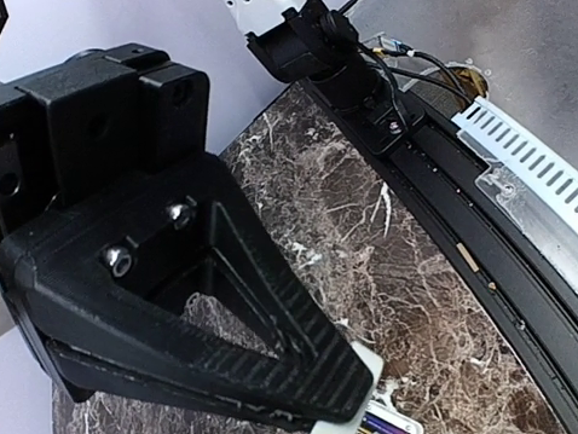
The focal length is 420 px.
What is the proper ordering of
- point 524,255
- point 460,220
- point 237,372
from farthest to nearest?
1. point 460,220
2. point 524,255
3. point 237,372

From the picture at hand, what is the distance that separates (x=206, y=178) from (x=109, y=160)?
0.03 m

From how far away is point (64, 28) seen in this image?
1.614ft

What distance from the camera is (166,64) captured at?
0.10 metres

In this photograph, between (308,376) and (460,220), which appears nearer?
(308,376)

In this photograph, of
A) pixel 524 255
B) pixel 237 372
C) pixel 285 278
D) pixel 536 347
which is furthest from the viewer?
pixel 524 255

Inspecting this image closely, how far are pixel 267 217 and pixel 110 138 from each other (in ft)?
1.27

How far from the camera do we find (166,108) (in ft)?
0.32

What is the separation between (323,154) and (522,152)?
0.23m

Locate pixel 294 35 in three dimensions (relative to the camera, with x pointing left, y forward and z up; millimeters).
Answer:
(-5, 353, 165)

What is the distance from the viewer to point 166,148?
0.10m

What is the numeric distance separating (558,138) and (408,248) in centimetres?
16.1

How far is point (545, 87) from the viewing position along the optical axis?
1.038 feet

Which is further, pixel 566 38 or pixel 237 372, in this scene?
pixel 566 38

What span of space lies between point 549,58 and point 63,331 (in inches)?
16.78

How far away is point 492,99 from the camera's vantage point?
1.146ft

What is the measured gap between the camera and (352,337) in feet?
1.10

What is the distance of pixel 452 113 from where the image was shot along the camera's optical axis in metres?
0.38

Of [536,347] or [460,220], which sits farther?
[460,220]

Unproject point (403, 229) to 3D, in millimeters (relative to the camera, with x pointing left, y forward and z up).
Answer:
(-100, 353, -10)

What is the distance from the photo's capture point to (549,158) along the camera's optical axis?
0.29 meters

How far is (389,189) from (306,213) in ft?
0.32

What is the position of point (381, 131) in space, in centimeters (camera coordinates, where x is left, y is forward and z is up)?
(-9.4, 41.1, 8.8)
